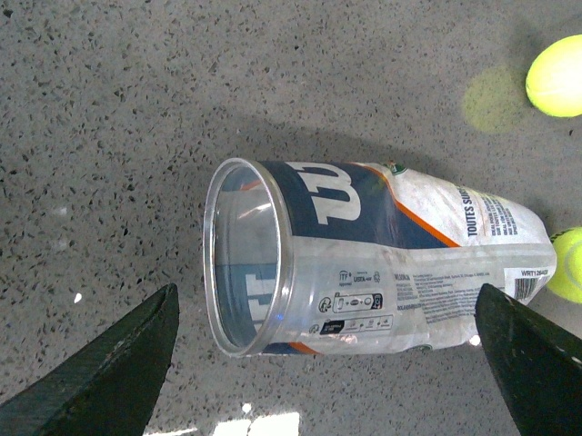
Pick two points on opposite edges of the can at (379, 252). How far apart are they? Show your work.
Physical size ≈ 8.5 cm
Opposite edges: (379, 164), (379, 352)
Size in the image = 352 − 164 = 188 px
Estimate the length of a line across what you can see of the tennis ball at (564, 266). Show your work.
Physical size ≈ 6.1 cm
Opposite edges: (564, 231), (564, 297)
Size in the image = 297 − 231 = 66 px
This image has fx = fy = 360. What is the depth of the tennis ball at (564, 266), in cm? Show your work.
Depth = focal length × physical size / size in the image = 360 × 6.1 / 66 = 33.3 cm
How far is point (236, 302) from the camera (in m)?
0.166
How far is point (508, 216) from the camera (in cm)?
20.9
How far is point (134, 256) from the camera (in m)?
0.157
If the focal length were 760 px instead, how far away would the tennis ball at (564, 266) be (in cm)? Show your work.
Depth = focal length × physical size / size in the image = 760 × 6.1 / 66 = 70.2 cm
